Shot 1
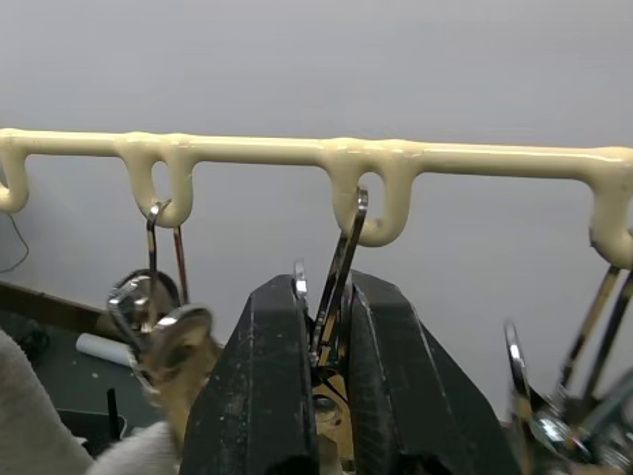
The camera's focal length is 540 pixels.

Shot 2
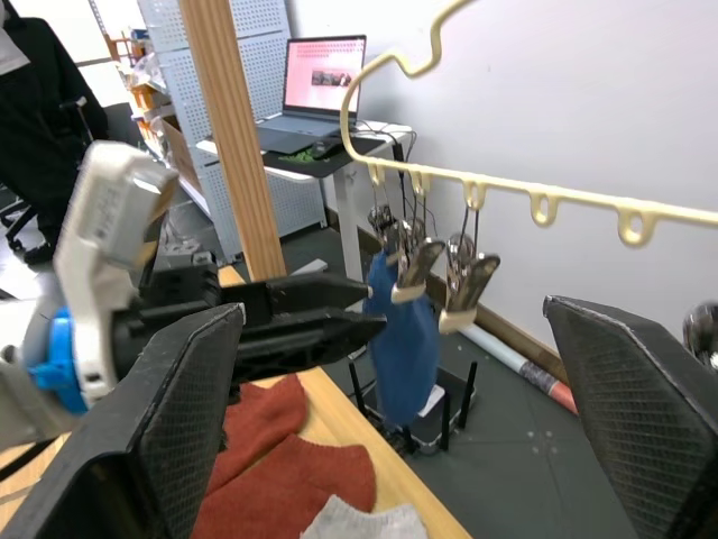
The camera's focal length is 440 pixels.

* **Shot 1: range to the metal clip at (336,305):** 9.7 cm
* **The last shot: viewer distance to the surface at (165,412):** 6.5 cm
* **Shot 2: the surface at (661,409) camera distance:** 6.7 cm
